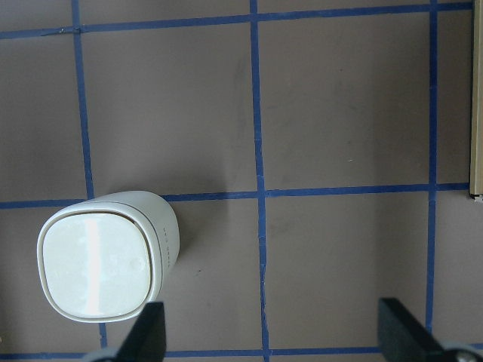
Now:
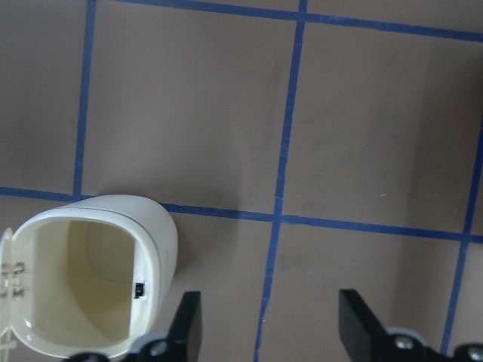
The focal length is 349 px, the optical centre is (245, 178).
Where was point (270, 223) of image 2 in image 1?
[256, 199]
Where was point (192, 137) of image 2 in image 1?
[178, 135]
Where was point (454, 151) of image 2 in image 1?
[409, 111]
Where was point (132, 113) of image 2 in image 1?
[125, 123]
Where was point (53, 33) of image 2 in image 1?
[51, 67]
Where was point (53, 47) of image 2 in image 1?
[53, 78]
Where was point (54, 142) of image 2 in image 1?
[66, 157]
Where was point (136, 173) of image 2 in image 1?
[136, 173]
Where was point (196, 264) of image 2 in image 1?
[198, 243]
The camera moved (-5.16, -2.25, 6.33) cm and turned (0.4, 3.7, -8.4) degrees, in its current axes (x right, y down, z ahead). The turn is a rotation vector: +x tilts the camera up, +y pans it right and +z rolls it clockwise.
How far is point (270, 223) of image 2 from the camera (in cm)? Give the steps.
Same point in image 1: (256, 199)
Lens distortion: small
Without the rotation = (256, 199) rotated by (-0.4, -3.7, 8.4) degrees = (230, 201)
Shift in x = 230 − 270 = -40 px
Pixels from centre = 230 − 245 = -15 px
Depth = (focal length × move right − pixels from centre × move ahead) ÷ shift = (349 × (-5.16) − (-15) × 6.33) ÷ (-40) = (-1800.84 − (-94.95)) ÷ (-40) = -1705.89 ÷ (-40) = 42.6 cm
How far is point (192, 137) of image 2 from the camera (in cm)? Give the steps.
Same point in image 1: (178, 135)
Lens distortion: small
Without the rotation = (178, 135) rotated by (-0.4, -3.7, 8.4) degrees = (161, 126)
Shift in x = 161 − 192 = -31 px
Pixels from centre = 161 − 245 = -84 px
Depth = (focal length × move right − pixels from centre × move ahead) ÷ shift = (349 × (-5.16) − (-84) × 6.33) ÷ (-31) = (-1800.84 − (-531.72)) ÷ (-31) = -1269.12 ÷ (-31) = 40.9 cm
